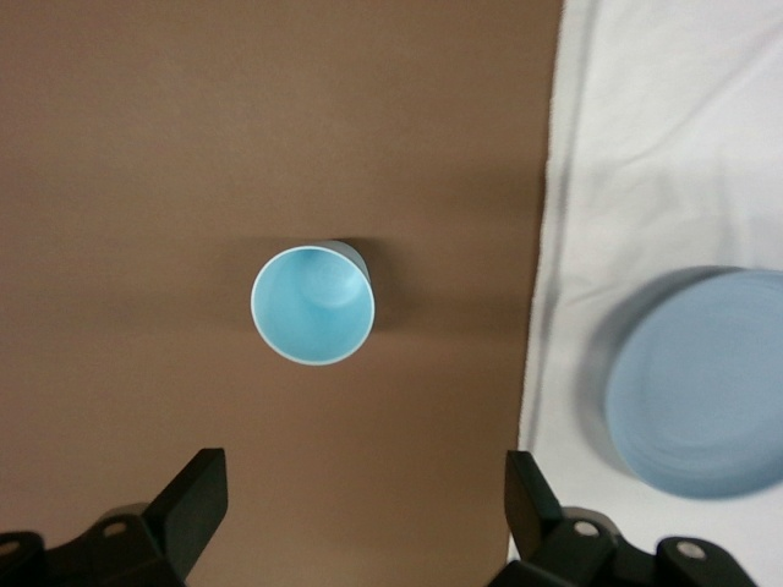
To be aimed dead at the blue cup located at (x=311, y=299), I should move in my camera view up.
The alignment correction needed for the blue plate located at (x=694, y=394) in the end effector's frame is 10.0 inches to the right and 1.4 inches down.
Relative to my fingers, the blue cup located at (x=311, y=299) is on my left.
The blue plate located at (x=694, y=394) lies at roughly 15.1 inches from the camera.
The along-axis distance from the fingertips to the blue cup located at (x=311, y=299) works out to 8.3 inches.
